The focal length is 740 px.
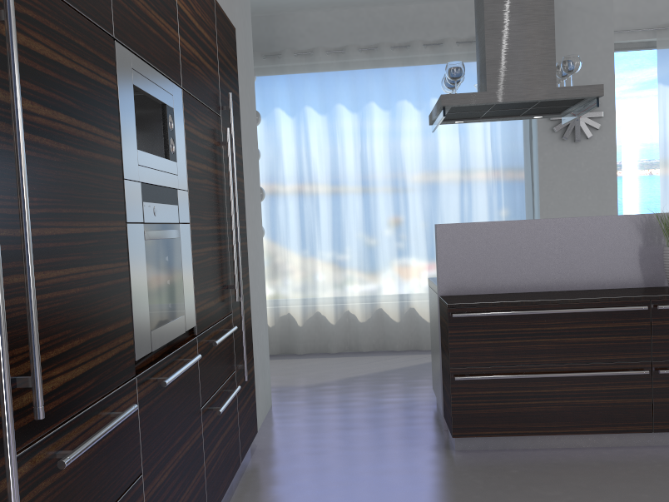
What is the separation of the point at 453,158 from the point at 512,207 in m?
0.77

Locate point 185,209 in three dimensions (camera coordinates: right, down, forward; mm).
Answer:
(-590, -165, 2915)

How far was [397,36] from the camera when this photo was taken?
756 centimetres

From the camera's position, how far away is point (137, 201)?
7.54ft

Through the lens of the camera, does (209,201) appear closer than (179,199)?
No

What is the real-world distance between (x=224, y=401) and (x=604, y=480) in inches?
75.3

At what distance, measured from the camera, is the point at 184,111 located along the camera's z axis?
2972 millimetres

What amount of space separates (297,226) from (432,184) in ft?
4.69

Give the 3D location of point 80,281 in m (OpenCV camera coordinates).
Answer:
(-0.63, 0.08, 1.80)

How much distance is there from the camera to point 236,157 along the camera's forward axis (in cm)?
415

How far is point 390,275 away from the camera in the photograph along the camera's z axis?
24.8 ft

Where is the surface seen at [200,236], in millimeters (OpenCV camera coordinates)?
(-574, -64, 3155)

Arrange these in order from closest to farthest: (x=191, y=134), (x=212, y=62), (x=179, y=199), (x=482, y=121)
1. (x=179, y=199)
2. (x=191, y=134)
3. (x=212, y=62)
4. (x=482, y=121)

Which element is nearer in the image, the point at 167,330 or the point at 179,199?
the point at 167,330

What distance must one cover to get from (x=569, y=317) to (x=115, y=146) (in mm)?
2859

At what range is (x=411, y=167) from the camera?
24.7 ft

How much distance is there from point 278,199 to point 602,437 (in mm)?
4319

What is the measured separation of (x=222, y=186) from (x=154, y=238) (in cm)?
132

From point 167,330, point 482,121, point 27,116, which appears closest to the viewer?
point 27,116

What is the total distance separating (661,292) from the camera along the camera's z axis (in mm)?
4228

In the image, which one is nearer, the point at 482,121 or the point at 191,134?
the point at 191,134

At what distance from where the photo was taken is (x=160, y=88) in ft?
8.63

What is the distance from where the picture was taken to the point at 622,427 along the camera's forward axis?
4.13m
